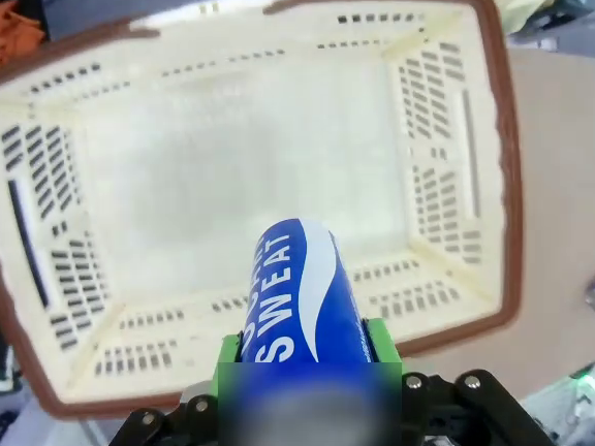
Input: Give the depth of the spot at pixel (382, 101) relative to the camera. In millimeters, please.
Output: 411 millimeters
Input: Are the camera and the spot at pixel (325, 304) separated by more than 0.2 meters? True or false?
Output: false
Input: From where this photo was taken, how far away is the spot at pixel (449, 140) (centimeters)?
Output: 31.0 centimeters
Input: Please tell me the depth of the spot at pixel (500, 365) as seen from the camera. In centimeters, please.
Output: 52.4 centimeters
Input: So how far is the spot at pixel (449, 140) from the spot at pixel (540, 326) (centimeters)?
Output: 42.4 centimeters
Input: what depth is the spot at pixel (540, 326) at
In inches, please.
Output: 20.5 inches
